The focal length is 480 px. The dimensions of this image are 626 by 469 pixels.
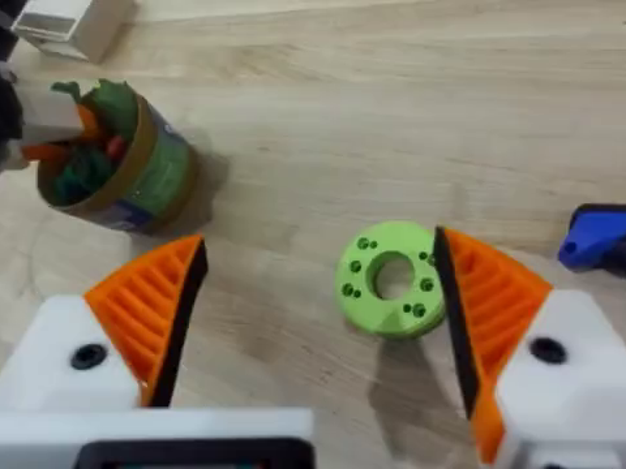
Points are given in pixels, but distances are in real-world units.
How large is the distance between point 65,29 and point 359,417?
72.1 cm

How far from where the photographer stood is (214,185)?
50.2 centimetres

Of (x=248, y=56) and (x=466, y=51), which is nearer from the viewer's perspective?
(x=466, y=51)

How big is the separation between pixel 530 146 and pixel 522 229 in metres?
0.069

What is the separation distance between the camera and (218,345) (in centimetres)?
42.4

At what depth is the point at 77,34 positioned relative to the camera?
27.02 inches

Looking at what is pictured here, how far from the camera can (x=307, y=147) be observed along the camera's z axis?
466 mm

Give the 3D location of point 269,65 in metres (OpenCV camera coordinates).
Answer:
(-0.050, -0.192, 0.537)

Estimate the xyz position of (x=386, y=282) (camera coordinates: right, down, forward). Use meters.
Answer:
(0.058, 0.037, 0.376)

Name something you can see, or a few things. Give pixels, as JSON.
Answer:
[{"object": "pale box", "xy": [77, 16]}]

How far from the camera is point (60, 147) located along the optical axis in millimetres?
426

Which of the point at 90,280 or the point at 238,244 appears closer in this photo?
the point at 238,244

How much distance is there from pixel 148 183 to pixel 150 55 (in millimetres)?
297

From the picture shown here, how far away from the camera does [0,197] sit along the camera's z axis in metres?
0.686

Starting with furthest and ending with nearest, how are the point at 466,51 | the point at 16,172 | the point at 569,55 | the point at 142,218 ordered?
the point at 16,172 → the point at 142,218 → the point at 466,51 → the point at 569,55

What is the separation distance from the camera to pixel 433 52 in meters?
0.443

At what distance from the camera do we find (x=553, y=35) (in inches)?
15.55

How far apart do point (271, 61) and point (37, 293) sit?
1.282 ft
